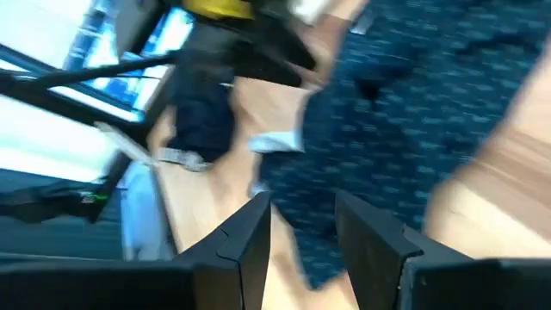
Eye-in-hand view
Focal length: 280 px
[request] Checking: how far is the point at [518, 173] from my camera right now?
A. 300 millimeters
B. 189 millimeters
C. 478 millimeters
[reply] B
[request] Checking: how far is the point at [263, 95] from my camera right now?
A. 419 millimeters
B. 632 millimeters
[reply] A
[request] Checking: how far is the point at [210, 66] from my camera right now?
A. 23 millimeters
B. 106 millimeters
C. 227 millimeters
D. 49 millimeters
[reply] C
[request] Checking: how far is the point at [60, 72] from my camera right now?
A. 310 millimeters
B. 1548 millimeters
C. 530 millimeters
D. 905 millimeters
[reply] C
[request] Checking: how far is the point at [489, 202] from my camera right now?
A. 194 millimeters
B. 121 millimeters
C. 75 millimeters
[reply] A
